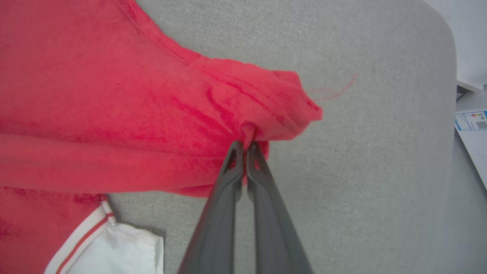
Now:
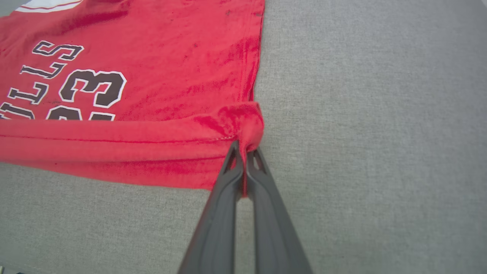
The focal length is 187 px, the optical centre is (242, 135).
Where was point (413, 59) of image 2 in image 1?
[350, 160]
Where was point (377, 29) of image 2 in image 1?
[331, 115]
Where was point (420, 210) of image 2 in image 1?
out of view
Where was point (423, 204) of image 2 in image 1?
out of view
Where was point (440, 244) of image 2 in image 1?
out of view
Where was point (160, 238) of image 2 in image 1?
out of view
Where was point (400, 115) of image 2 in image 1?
[312, 222]
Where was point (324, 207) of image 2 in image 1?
out of view
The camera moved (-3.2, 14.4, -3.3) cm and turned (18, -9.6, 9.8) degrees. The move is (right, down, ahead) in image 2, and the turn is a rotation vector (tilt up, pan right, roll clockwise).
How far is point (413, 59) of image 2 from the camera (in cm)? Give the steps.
In image 1: (350, 160)
Lens distortion: too large to triangulate
Estimated depth ≈ 19.6 cm
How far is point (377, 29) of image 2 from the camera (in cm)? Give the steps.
In image 1: (331, 115)
Lens distortion: small
With the camera's turn undone = (331, 115) rotated by (-18, 9.6, -9.8) degrees = (373, 156)
Parallax in y = 156 - 29 = 127 px
Pixels from centre = 156 - 135 = 21 px
Depth = (focal length · move down - pixels from centre · move ahead) / parallax = (187 · 14.4 - 21 · (-3.3)) / 127 = (2692.8 - (-69.3)) / 127 = 2762.1 / 127 = 21.7 cm
